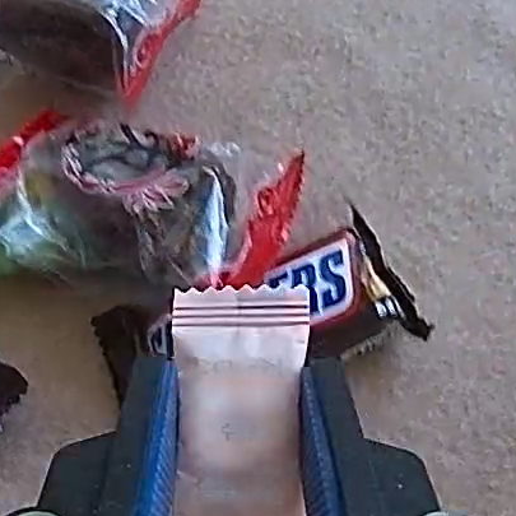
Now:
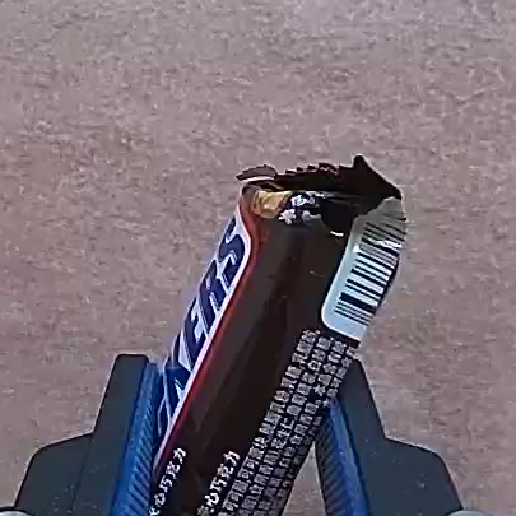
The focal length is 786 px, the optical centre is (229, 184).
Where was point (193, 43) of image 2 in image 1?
[418, 3]
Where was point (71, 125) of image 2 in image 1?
[304, 26]
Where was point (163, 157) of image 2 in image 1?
[376, 76]
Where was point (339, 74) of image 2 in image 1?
out of view
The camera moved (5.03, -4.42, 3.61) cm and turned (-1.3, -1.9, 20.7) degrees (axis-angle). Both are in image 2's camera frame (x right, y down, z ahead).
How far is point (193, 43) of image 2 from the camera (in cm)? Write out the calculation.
In image 1: (418, 3)
Lens distortion: too large to triangulate
Depth by eye ~ 19.3 cm
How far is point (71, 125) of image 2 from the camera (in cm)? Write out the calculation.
In image 1: (304, 26)
Lens distortion: small
Without the rotation = (304, 26) rotated by (1.3, 1.9, -20.7) degrees = (266, -14)
Shift in x = 266 - 71 = 195 px
Pixels from centre = 266 - 229 = 37 px
Depth = (focal length * move right - pixels from centre * move ahead) / shift = (786 * 5.03 - 37 * 3.61) / 195 = (3953.58 - 133.57) / 195 = 3820.01 / 195 = 19.6 cm
